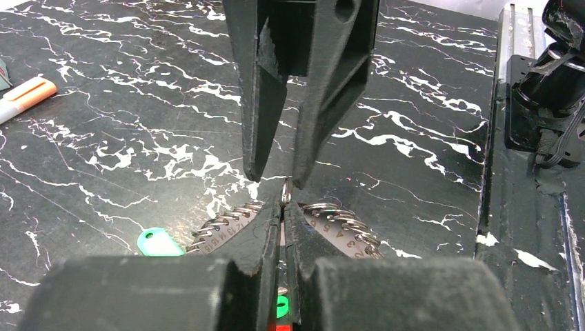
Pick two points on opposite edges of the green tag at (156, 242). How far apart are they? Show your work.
True span ~ 2.9 cm
Edge pixels: (137, 242), (174, 242)
Span in the image = 174 - 137 = 37 px
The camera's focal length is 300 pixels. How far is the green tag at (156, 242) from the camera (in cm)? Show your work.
Depth = focal length * true span / span in the image = 300 * 2.9 / 37 = 23.5 cm
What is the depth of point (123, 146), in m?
0.294
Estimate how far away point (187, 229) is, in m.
0.242
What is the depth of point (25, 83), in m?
0.321
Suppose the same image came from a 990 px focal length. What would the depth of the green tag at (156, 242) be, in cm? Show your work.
Depth = focal length * true span / span in the image = 990 * 2.9 / 37 = 77.6 cm
